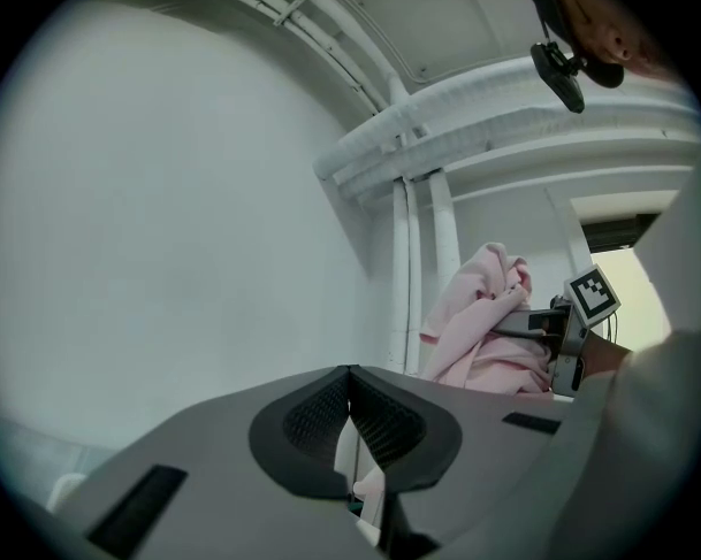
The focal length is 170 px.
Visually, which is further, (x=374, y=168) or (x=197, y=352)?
(x=374, y=168)

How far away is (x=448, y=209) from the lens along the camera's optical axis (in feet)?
2.131

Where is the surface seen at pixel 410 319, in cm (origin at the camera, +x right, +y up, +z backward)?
(22.6, -14.8, -63.1)

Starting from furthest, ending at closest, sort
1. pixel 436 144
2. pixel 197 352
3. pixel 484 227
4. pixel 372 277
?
1. pixel 372 277
2. pixel 484 227
3. pixel 436 144
4. pixel 197 352

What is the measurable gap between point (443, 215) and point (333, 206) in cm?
56.3

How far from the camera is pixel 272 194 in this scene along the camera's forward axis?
0.625m

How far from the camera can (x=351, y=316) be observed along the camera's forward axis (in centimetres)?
92.5

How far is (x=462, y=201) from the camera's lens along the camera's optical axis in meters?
0.817

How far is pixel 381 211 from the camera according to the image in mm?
1151

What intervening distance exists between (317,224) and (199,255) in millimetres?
516

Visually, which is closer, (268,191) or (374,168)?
(268,191)

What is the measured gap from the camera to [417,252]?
2.264 feet

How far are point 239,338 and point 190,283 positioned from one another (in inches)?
9.01

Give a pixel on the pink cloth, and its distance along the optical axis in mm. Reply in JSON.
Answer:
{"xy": [480, 330], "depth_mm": 196}

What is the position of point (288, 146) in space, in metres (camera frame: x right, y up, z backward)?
(-0.299, 0.650, -0.695)

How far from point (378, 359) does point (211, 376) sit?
31.15 inches

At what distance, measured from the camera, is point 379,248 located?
3.608ft

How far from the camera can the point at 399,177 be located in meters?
0.834
